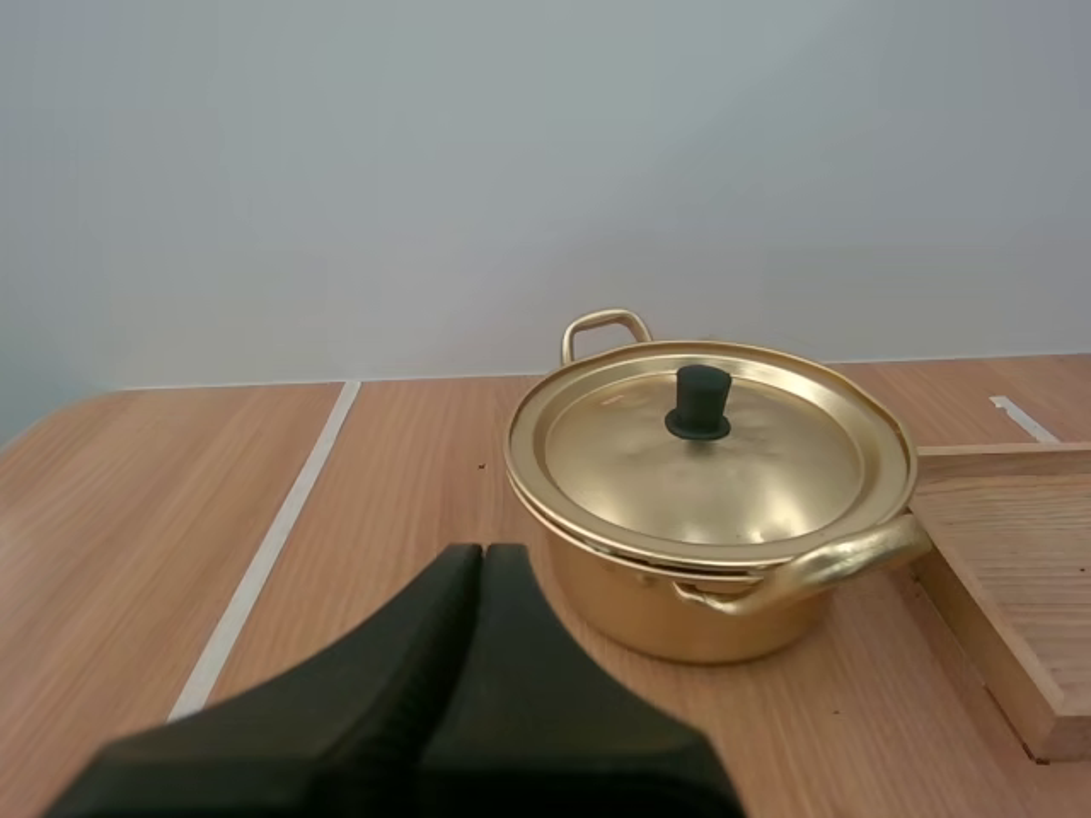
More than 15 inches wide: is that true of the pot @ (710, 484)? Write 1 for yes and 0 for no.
0
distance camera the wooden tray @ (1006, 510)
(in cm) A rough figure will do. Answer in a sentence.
In camera coordinates, the wooden tray @ (1006, 510) has a depth of 33 centimetres.
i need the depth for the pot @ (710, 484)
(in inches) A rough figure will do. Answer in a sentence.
The pot @ (710, 484) appears at a camera distance of 10 inches.
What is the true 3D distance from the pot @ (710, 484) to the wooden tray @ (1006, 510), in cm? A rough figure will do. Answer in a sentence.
Taking depth into account, the pot @ (710, 484) and the wooden tray @ (1006, 510) are 19 centimetres apart.
